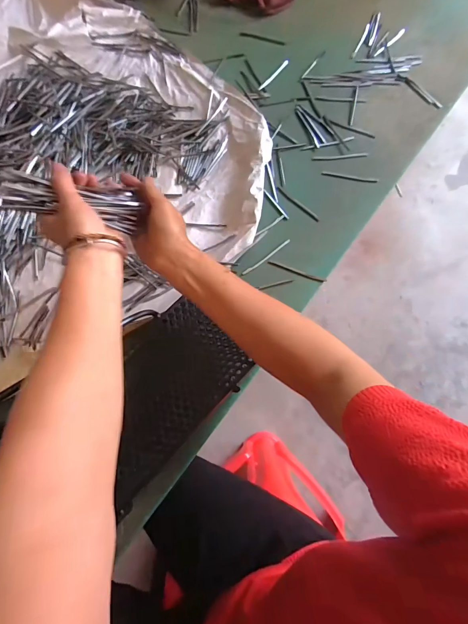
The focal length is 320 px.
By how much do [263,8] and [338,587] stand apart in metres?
1.014

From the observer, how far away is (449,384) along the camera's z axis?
109.8 centimetres

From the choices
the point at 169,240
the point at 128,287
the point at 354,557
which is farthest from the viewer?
the point at 128,287

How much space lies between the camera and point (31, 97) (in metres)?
0.634

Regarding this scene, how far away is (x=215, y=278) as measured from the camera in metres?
0.368

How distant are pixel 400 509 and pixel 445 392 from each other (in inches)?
43.62

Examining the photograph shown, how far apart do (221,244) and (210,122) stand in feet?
0.859

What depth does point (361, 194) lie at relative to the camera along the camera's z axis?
558mm

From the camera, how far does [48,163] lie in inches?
23.82

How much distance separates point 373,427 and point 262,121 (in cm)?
55.8

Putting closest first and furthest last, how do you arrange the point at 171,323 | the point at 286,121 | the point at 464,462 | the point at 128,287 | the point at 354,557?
1. the point at 464,462
2. the point at 354,557
3. the point at 171,323
4. the point at 128,287
5. the point at 286,121

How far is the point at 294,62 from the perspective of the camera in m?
0.668

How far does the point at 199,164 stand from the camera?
601 mm

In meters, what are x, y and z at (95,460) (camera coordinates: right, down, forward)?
(-0.104, 0.111, 0.251)

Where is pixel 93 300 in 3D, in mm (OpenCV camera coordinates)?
(-132, -12, 309)

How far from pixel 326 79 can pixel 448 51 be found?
28.2 cm

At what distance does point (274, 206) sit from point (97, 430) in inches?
18.46

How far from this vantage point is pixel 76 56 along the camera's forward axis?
2.247 ft

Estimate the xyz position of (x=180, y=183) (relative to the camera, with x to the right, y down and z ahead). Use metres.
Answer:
(-0.099, -0.241, 0.593)

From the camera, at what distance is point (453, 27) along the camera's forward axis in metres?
0.681

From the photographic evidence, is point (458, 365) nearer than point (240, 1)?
No

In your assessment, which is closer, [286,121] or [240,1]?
[286,121]

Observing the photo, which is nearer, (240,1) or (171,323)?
(171,323)
